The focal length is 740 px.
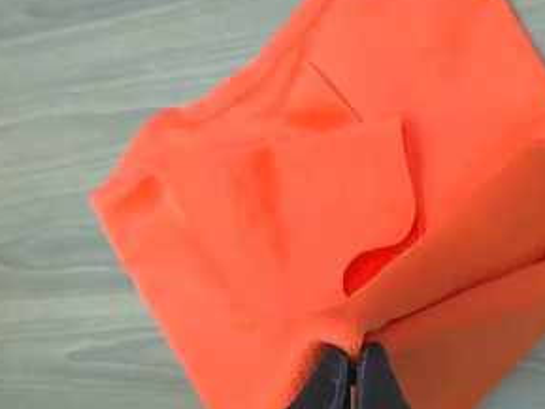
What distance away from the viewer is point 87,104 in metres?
0.469

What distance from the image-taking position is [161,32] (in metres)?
0.441

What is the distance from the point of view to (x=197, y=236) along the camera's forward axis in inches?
16.56

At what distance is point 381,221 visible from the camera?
0.357m

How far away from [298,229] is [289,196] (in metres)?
0.017

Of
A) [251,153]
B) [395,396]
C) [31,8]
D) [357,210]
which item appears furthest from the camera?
[31,8]

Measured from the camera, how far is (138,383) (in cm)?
44.5

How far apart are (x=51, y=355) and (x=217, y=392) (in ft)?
0.423

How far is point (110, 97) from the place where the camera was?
459 mm

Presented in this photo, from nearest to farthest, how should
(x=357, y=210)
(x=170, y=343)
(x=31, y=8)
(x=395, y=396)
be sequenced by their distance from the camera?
(x=395, y=396)
(x=357, y=210)
(x=170, y=343)
(x=31, y=8)

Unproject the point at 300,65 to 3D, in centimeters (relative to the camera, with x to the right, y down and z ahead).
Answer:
(1.6, -7.1, 39.1)

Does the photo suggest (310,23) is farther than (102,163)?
No

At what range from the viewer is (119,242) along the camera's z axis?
0.448 m

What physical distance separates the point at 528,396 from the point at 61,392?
29.2cm

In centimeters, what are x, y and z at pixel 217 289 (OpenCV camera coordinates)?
(-2.9, 4.7, 41.5)

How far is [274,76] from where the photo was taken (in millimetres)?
400

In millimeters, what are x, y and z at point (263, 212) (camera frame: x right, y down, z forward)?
(-4, 4, 392)

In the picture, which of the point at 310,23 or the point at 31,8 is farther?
the point at 31,8

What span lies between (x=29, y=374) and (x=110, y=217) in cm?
12.3

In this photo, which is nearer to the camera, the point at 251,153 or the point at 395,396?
the point at 395,396

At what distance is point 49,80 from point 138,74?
0.068 m

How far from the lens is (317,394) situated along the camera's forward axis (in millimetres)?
112

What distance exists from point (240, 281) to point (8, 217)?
0.181 meters
